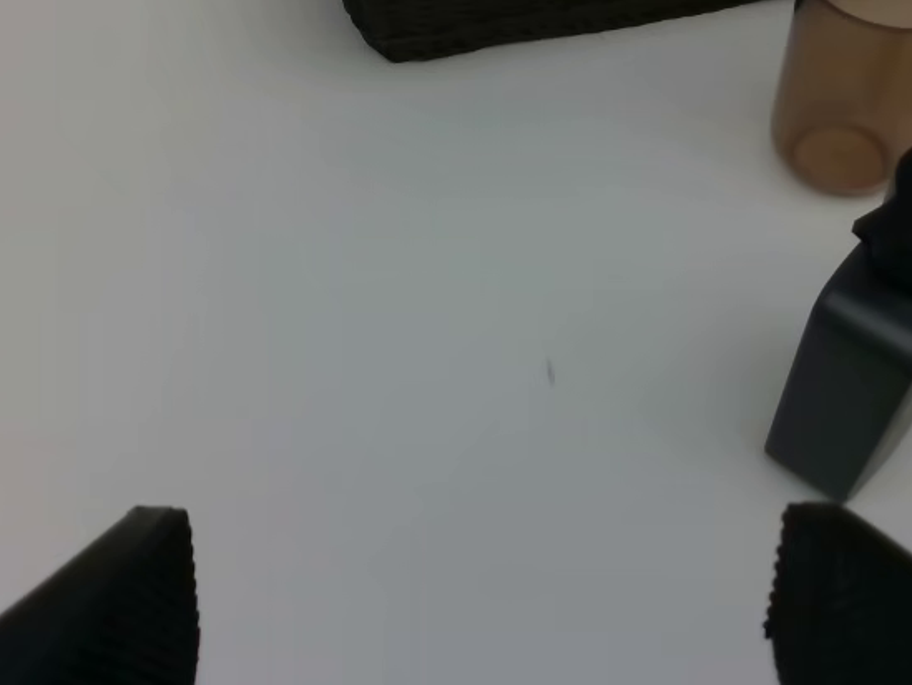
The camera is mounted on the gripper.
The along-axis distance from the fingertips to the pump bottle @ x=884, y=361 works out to 148 mm.
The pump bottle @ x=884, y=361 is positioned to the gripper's right.
